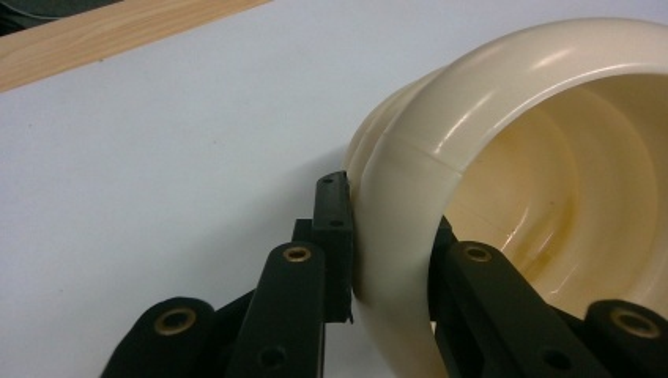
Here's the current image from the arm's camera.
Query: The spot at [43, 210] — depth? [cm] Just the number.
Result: 19.3
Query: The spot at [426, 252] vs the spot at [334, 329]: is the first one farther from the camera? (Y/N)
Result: N
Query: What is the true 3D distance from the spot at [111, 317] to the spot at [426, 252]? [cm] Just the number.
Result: 16.8
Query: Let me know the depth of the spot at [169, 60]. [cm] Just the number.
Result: 25.0
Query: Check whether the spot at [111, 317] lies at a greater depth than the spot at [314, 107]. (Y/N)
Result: N
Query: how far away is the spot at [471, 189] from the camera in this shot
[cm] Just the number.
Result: 15.5
